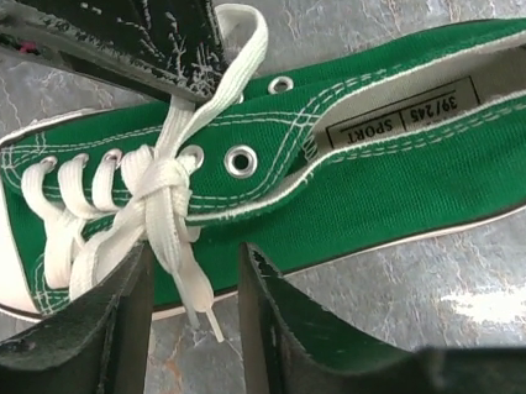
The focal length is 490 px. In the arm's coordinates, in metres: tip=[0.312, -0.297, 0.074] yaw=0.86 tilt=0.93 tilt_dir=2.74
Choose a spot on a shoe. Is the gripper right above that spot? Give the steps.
Shoe: pixel (429, 134)
Going straight down, the gripper lands at: (195, 255)
Gap right in the picture ≈ 0.066 m
Gap up in the picture ≈ 0.036 m
Picture right, in the arm's axes = (cos(yaw), sin(yaw)) = (cos(0.86), sin(0.86)) = (0.652, 0.758)
Picture up, in the arm's axes = (-sin(yaw), cos(yaw)) = (-0.758, 0.652)
Move = gap right · picture right + gap up · picture up = 0.066 · (0.652, 0.758) + 0.036 · (-0.758, 0.652) = (0.016, 0.074) m
Goal = tip + move = (0.312, -0.297) + (0.016, 0.074) = (0.328, -0.223) m
Length of the move = √(0.016² + 0.074²) = 0.076 m
Lined up (within 0.02 m)? 0.076 ≥ 0.02, so no
